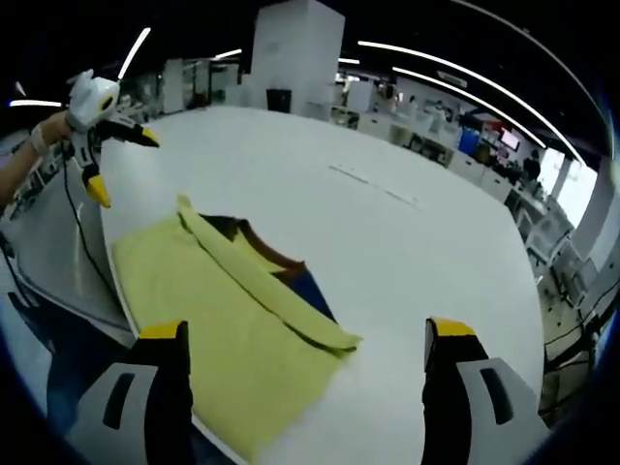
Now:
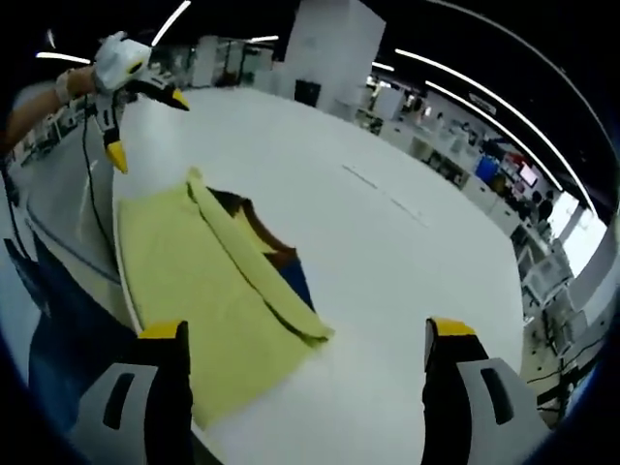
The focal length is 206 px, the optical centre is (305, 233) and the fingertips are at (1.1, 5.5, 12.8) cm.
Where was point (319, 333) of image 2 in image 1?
[346, 344]
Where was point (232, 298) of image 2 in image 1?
[248, 323]
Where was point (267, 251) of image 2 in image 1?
[275, 270]
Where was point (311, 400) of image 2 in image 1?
[350, 411]
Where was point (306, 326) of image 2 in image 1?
[331, 340]
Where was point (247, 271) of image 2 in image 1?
[259, 295]
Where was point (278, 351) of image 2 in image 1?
[306, 369]
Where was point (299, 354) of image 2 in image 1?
[329, 368]
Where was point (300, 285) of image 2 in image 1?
[317, 298]
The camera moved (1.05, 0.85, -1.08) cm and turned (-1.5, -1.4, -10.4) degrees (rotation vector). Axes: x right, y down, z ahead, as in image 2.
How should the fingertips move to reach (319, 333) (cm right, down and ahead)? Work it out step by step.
In image 1: (346, 344)
Lens distortion: significant, but it mostly cancels in the depth
Without the rotation = (346, 344) rotated by (1.5, 1.4, 10.4) degrees = (331, 344)
Shift in x = 331 - 319 = 12 px
Pixels from centre = 331 - 305 = 26 px
Depth = (focal length × move right - pixels from centre × move ahead) / shift = (206 × 1.05 - 26 × (-1.08)) / 12 = (216.3 - (-28.08)) / 12 = 244.38 / 12 = 20.4 cm
Right of the camera ≈ 1.5 cm
Down from the camera ≈ 10.9 cm
From the fingertips = (right, down, depth) - fingertips = (1.5, 10.9, 20.4) - (1.1, 5.5, 12.8) = (0.4, 5.4, 7.6) cm
Is that point where the fingertips would close? no
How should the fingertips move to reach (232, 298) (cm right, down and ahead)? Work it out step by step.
In image 1: (248, 323)
Lens distortion: too large to triangulate
Depth by eye ≈ 21.6 cm
Right of the camera ≈ -8.3 cm
Down from the camera ≈ 7.4 cm
From the fingertips = (right, down, depth) - fingertips = (-8.3, 7.4, 21.6) - (1.1, 5.5, 12.8) = (-9.4, 1.9, 8.8) cm
Is that point where the fingertips would close? no
